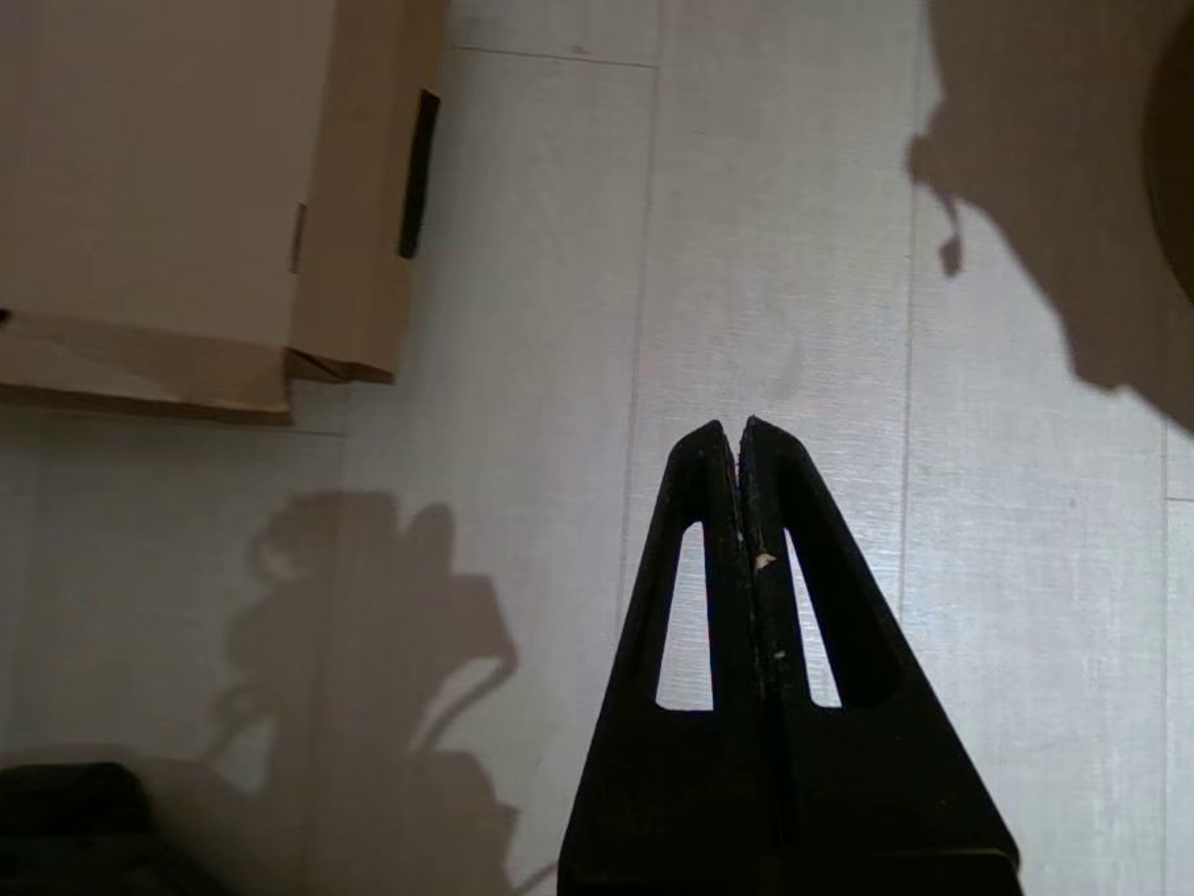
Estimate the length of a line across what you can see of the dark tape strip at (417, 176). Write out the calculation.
True size ≈ 11.7 cm
Edge pixels: (405, 259), (430, 91)
Size in pixels = √((430 - 405)² + (259 - 91)²) = 170 px
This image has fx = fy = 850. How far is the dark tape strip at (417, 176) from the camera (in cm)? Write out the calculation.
Depth = focal length × true size / size in pixels = 850 × 11.7 / 170 = 58.5 cm
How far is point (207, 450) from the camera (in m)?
0.609
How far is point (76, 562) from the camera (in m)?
0.595
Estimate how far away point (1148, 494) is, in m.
0.657
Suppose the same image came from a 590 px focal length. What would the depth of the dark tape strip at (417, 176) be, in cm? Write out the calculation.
Depth = focal length × true size / size in pixels = 590 × 11.7 / 170 = 40.6 cm
